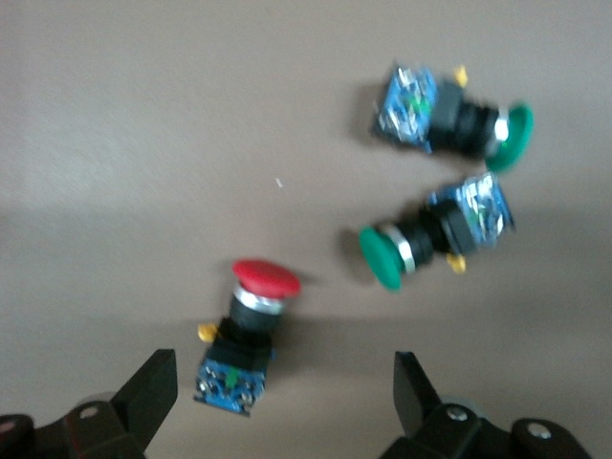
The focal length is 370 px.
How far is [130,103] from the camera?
0.203 meters

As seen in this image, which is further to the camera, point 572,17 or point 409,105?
point 572,17

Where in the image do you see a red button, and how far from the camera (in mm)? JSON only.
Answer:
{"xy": [251, 326], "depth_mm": 192}

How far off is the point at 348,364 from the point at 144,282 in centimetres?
13.1

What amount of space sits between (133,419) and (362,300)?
140mm

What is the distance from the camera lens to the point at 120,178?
207mm

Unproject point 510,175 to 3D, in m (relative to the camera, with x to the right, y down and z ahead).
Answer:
(0.121, -0.035, 0.222)

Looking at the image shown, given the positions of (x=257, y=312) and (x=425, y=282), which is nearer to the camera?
(x=257, y=312)

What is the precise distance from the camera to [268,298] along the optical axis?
7.44 inches

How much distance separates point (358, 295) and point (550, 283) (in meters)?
0.122

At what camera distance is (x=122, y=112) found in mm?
204

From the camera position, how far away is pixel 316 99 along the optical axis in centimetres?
21.0

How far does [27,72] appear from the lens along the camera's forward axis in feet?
0.651

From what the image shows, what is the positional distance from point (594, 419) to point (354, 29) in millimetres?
290

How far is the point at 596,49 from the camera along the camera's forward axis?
21.8 cm

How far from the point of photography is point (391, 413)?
0.232 meters

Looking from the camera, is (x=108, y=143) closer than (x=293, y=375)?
Yes

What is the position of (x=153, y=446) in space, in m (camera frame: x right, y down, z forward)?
(-0.095, 0.129, 0.224)
